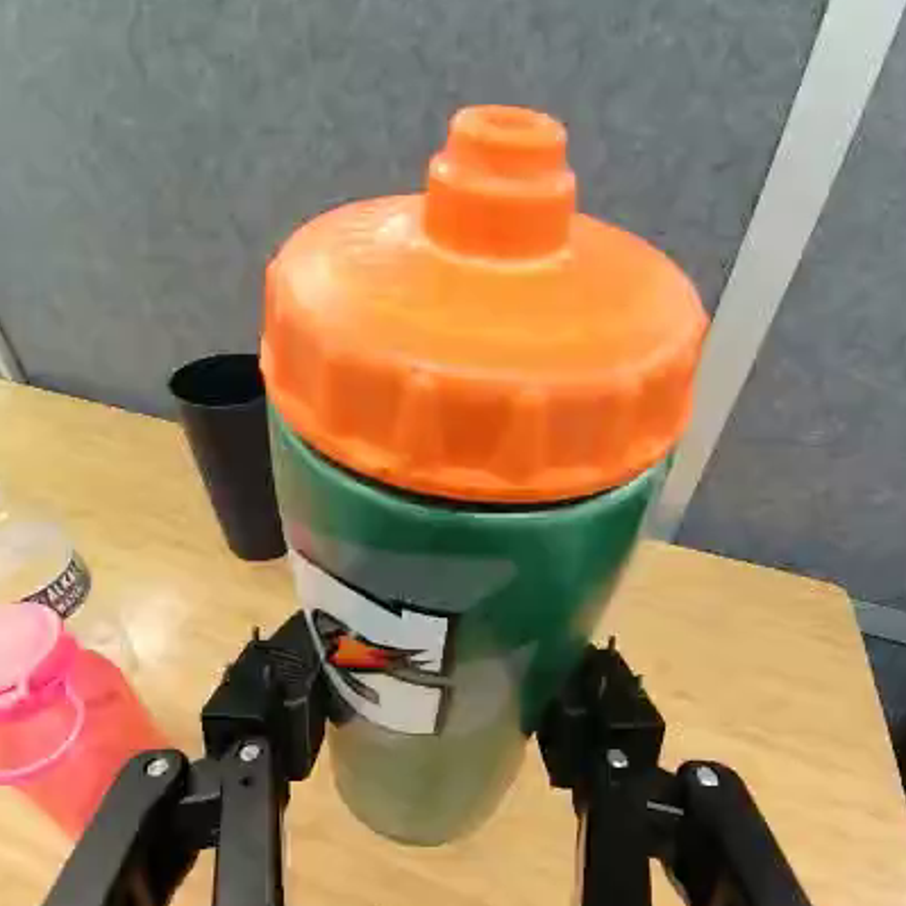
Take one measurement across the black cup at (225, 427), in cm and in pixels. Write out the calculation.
Actual size ≈ 17.9 cm
Edges: (208, 356), (259, 559)
Size in pixels = √((259 - 208)² + (559 - 356)²) = 209 px
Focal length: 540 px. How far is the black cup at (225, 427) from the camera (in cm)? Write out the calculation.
Distance = focal length × actual size / size in pixels = 540 × 17.9 / 209 = 46.2 cm
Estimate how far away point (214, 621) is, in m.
0.456
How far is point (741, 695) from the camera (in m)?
0.420
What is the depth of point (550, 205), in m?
0.065
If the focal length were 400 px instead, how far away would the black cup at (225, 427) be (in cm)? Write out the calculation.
Distance = focal length × actual size / size in pixels = 400 × 17.9 / 209 = 34.3 cm
